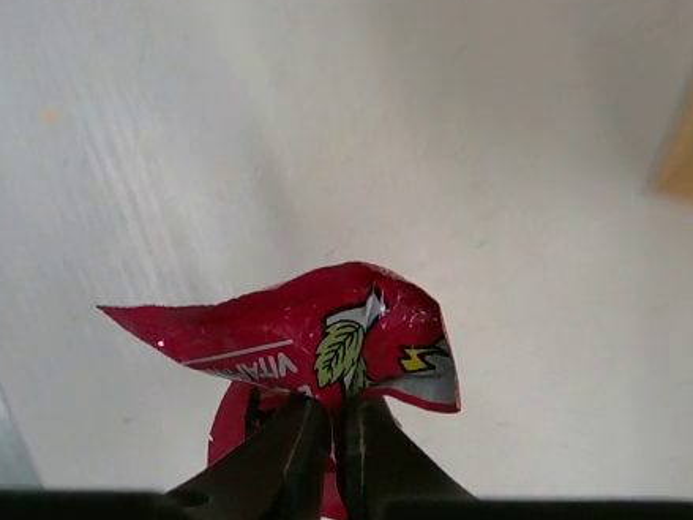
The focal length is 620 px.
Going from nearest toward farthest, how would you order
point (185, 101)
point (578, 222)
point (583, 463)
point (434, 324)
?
point (434, 324) → point (185, 101) → point (578, 222) → point (583, 463)

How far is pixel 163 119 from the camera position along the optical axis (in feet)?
0.705

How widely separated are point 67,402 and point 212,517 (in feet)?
0.640

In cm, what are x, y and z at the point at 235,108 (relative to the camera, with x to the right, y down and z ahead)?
(-3.7, -5.1, 21.6)

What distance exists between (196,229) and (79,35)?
0.071m

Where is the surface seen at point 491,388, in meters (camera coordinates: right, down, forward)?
(0.059, 0.052, 0.247)

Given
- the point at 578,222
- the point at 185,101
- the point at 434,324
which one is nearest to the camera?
the point at 434,324

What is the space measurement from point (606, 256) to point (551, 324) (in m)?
0.034

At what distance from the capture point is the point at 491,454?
254mm

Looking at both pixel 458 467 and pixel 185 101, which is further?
pixel 458 467

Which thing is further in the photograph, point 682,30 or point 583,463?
point 583,463

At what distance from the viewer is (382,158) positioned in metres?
0.224

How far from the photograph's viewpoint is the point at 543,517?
0.105 ft

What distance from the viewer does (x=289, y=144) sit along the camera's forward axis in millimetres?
220

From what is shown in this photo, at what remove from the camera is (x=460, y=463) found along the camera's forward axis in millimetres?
253

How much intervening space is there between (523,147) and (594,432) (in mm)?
125

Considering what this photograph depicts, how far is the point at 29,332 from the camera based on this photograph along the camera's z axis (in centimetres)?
22.5

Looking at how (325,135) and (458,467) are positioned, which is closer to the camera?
(325,135)

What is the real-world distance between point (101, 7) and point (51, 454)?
16.2 cm

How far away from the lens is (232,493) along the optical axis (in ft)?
0.243

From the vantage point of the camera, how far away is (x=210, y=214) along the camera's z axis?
0.223 m

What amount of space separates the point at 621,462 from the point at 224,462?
0.752ft

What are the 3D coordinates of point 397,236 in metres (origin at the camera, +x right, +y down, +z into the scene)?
(0.019, -0.008, 0.230)
